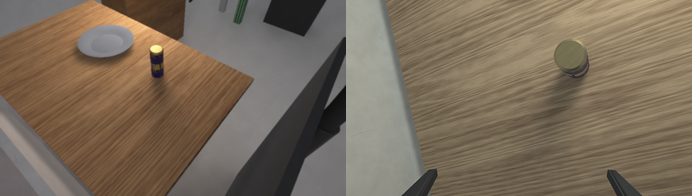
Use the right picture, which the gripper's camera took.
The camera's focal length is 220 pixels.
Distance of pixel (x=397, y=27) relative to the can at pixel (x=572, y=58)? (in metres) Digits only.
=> 0.552
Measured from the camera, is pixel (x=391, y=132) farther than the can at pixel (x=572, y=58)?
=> yes
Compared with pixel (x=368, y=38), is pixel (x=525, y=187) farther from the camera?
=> no
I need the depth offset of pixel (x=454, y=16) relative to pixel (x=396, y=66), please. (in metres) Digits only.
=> -0.099
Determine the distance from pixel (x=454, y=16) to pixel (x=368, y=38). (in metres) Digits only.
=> 0.258
